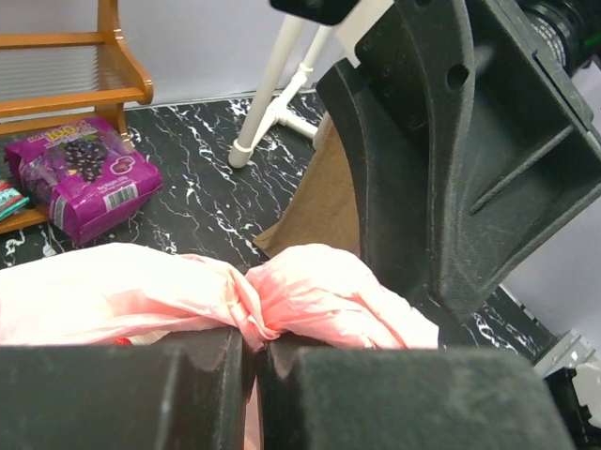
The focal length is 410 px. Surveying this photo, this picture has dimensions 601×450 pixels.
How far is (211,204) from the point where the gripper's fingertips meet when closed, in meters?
0.507

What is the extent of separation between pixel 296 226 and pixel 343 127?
38.7cm

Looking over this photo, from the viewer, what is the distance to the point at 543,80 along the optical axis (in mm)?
145

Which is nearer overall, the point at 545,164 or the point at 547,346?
the point at 545,164

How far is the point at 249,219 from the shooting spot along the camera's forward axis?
2.131 ft

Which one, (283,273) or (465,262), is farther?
(465,262)

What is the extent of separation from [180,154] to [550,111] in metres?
0.615

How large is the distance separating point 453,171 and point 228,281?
0.084 meters

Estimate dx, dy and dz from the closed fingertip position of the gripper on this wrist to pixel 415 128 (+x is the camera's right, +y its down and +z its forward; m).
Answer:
(0.070, -0.063, 0.042)

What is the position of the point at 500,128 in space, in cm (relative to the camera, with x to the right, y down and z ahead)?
(7.1, -3.5, 15.4)

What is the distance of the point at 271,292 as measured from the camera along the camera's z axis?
8.3 centimetres

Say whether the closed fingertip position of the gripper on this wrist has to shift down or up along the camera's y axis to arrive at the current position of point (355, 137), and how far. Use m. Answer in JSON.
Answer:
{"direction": "up", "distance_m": 0.059}

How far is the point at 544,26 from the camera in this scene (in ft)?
0.602

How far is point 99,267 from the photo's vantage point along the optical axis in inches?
3.34

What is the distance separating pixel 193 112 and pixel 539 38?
0.698 metres

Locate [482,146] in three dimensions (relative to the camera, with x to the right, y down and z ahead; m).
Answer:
(0.062, -0.027, 0.148)

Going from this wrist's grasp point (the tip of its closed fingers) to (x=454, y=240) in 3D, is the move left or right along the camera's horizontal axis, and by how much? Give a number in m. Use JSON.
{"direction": "right", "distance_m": 0.066}

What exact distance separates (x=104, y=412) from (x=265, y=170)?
724mm

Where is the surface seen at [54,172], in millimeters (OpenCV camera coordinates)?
(-295, -64, 458)

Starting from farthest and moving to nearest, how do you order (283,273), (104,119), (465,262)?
(104,119) > (465,262) > (283,273)

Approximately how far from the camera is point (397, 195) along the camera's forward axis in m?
0.180

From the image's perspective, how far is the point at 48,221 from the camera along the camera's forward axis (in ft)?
1.641

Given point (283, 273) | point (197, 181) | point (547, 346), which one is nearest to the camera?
point (283, 273)

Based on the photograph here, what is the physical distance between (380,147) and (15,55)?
1.687 ft

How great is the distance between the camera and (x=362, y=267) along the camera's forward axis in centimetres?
8.9

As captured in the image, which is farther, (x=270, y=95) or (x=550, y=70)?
(x=270, y=95)

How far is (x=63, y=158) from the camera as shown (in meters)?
0.471
